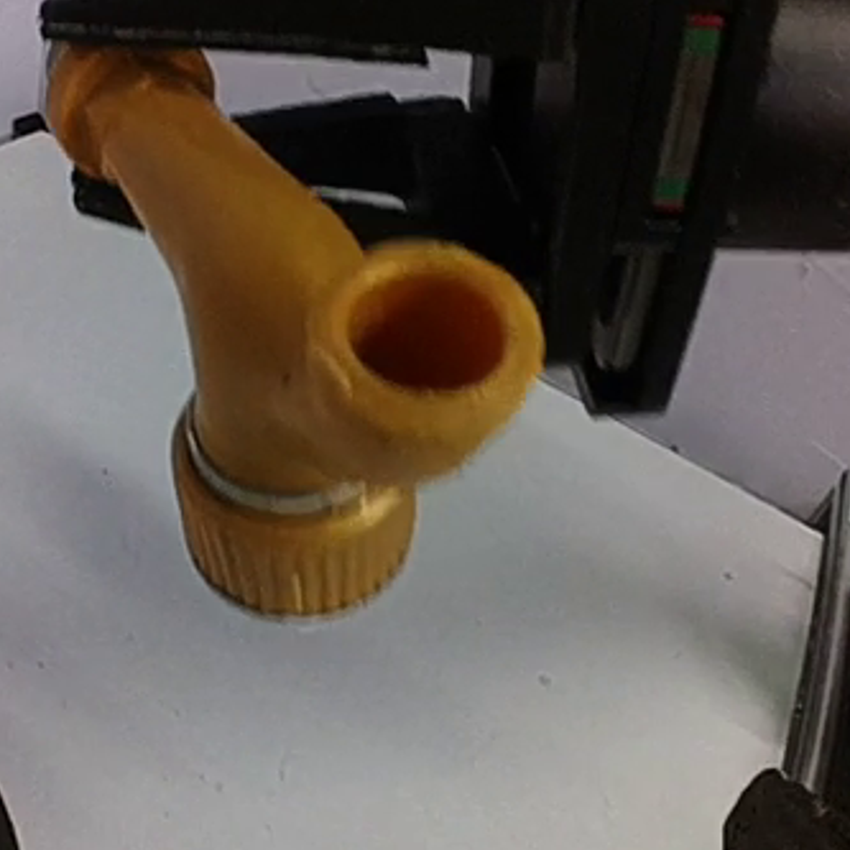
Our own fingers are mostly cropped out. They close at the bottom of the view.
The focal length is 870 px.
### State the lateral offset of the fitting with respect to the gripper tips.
Left by 0.1 inches

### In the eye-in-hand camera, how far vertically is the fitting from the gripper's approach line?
Up by 2.3 inches

